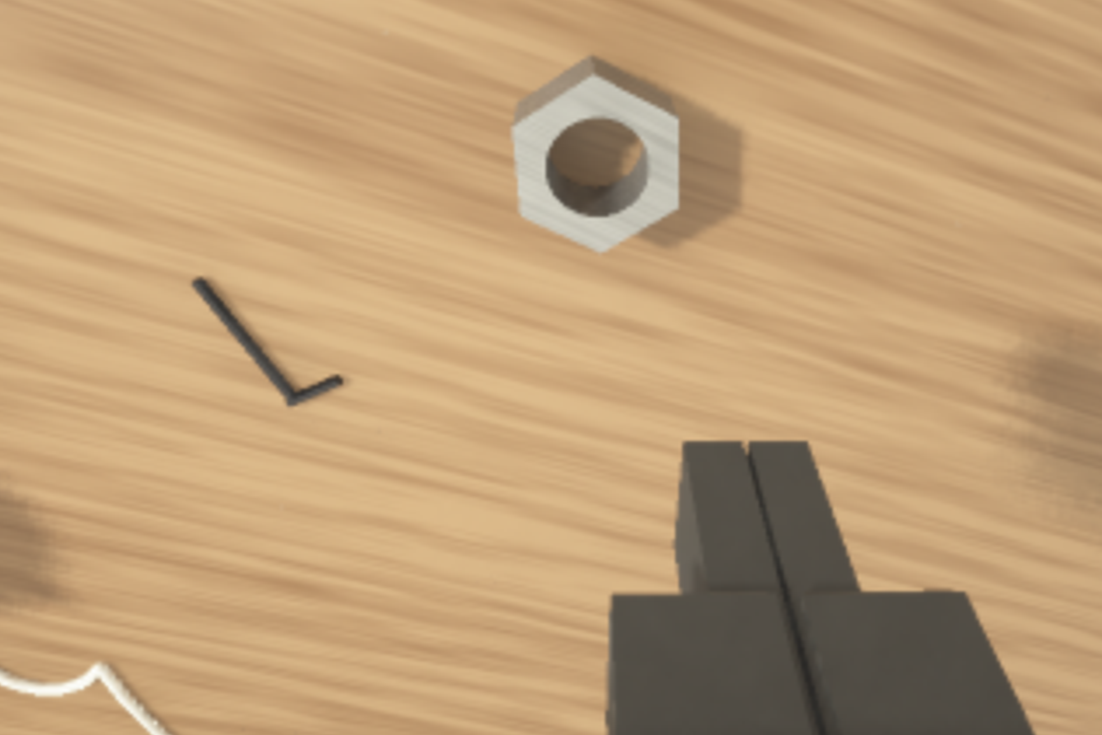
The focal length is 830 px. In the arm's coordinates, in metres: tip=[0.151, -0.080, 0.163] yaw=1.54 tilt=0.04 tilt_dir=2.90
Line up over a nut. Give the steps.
Nut: at (620, 197)
Spot straight below the gripper: (659, 191)
Gap right in the picture ≈ -0.011 m
Gap up in the picture ≈ 0.004 m
Picture right, in the arm's axes = (cos(yaw), sin(yaw)) = (cos(1.54), sin(1.54)) = (0.031, 1.000)
Picture up, in the arm's axes = (-sin(yaw), cos(yaw)) = (-1.000, 0.031)
Move = gap right * picture right + gap up * picture up = -0.011 * (0.031, 1.000) + 0.004 * (-1.000, 0.031) = (-0.004, -0.011) m
New position = tip + move = (0.151, -0.080) + (-0.004, -0.011) = (0.147, -0.091) m
Length of the move = sqrt((-0.004)^2 + (-0.011)^2) = 0.012 m
Lined up already (within 0.02 m)? 0.012 < 0.02, so yes
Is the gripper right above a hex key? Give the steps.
Hex key: at (257, 351)
Spot straight below the gripper: (659, 191)
Gap right in the picture ≈ -0.115 m
Gap up in the picture ≈ -0.048 m
Picture right, in the arm's axes = (cos(yaw), sin(yaw)) = (cos(1.54), sin(1.54)) = (0.031, 1.000)
Picture up, in the arm's axes = (-sin(yaw), cos(yaw)) = (-1.000, 0.031)
Move = gap right * picture right + gap up * picture up = -0.115 * (0.031, 1.000) + (-0.048) * (-1.000, 0.031) = (0.044, -0.116) m
New position = tip + move = (0.151, -0.080) + (0.044, -0.116) = (0.195, -0.196) m
Length of the move = sqrt(0.044^2 + (-0.116)^2) = 0.124 m
Lined up (within 0.02 m)? 0.124 >= 0.02, so no
